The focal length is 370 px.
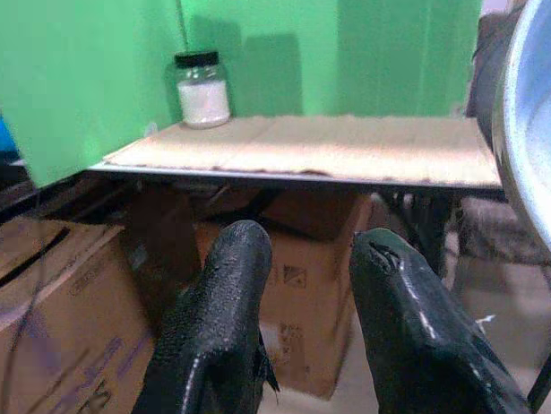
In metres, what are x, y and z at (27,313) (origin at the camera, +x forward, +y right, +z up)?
(0.571, -0.393, -0.168)

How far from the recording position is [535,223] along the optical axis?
0.402ft

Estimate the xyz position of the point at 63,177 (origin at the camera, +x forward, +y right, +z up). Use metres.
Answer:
(0.598, -0.351, 0.048)

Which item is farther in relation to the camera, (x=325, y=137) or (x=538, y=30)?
(x=325, y=137)

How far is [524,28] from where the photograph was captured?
132 millimetres

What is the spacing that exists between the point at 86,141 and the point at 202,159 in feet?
0.677

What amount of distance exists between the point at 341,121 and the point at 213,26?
0.341 meters

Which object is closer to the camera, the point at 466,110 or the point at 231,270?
the point at 231,270

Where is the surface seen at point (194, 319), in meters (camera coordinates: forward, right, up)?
(0.063, -0.014, -0.020)

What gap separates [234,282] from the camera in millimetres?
69

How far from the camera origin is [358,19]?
671 millimetres

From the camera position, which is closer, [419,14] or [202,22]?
[419,14]

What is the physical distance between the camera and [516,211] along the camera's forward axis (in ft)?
0.438

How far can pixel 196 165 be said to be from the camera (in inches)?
23.36

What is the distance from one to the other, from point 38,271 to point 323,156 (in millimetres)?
560

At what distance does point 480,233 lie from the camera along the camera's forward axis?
35.16 inches

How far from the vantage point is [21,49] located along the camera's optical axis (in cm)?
51.5

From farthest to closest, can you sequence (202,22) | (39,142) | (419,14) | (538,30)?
1. (202,22)
2. (419,14)
3. (39,142)
4. (538,30)

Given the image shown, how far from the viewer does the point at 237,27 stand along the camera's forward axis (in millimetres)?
751

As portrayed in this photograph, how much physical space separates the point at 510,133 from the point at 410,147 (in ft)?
1.546

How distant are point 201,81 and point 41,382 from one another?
2.010 ft

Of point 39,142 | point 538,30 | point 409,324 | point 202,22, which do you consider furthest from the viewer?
point 202,22

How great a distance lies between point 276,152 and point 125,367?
570 mm
